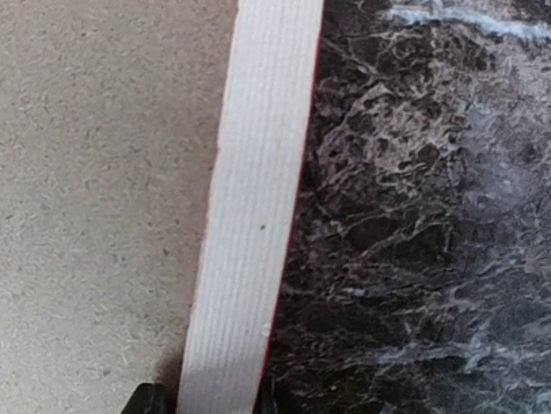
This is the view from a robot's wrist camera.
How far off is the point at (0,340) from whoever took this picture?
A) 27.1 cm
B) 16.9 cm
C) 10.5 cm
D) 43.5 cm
C
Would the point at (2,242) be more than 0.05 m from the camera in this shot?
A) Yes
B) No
A
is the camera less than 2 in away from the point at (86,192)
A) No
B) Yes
A
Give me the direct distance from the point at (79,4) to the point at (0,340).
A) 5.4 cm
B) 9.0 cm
B
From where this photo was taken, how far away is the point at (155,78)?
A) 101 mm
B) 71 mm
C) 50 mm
A
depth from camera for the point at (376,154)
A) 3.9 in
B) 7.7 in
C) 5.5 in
A
